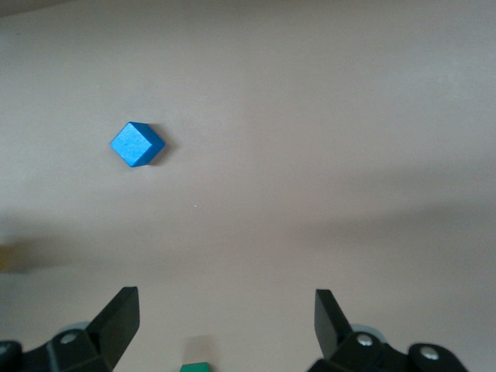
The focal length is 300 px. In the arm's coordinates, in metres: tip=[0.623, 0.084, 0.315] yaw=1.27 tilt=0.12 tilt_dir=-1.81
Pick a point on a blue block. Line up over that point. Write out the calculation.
Blue block: at (136, 143)
Spot straight below the gripper: (265, 200)
Error right in the picture ≈ -0.182 m
Error up in the picture ≈ 0.091 m
Picture right, in the arm's axes = (cos(yaw), sin(yaw)) = (cos(1.27), sin(1.27)) = (0.296, 0.955)
Picture up, in the arm's axes = (-sin(yaw), cos(yaw)) = (-0.955, 0.296)
Move = error right * picture right + error up * picture up = -0.182 * (0.296, 0.955) + 0.091 * (-0.955, 0.296) = (-0.141, -0.147) m
New position = tip + move = (0.623, 0.084) + (-0.141, -0.147) = (0.482, -0.063) m
Length of the move = sqrt((-0.141)^2 + (-0.147)^2) = 0.204 m
Lined up before the move (within 0.02 m)? 0.204 >= 0.02, so no
